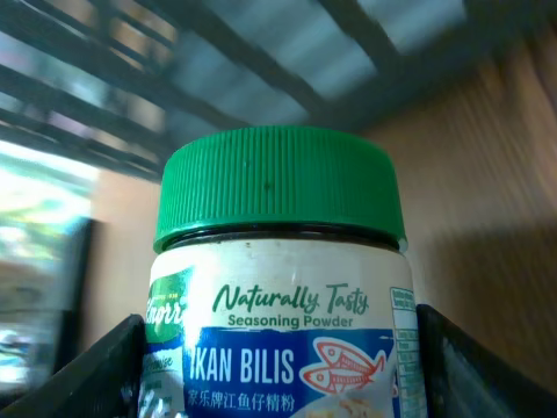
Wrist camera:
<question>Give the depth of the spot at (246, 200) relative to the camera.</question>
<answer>about 7.6 centimeters</answer>
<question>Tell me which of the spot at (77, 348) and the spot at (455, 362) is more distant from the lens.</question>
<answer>the spot at (77, 348)</answer>
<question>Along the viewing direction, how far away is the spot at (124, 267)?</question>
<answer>about 33.1 centimeters</answer>
